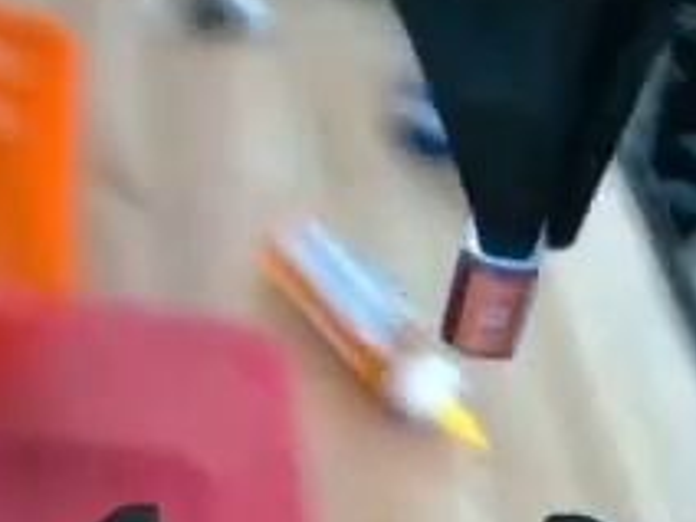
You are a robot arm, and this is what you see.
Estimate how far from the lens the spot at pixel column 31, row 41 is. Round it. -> 0.43 metres.
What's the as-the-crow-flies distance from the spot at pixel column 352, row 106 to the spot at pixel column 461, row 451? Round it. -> 0.21 metres.
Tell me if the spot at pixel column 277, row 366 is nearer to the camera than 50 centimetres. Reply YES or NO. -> YES.
